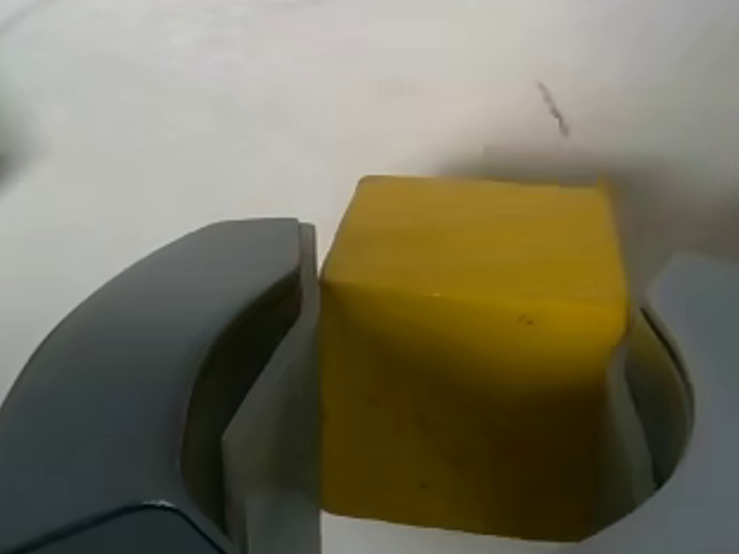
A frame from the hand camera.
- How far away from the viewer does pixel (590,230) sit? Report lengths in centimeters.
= 12.5
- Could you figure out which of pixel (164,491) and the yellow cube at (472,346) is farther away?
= yellow cube at (472,346)
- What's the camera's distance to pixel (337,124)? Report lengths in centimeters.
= 17.8
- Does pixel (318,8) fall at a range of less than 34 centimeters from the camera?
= Yes.
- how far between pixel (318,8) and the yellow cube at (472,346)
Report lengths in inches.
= 3.3
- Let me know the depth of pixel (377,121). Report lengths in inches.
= 6.9
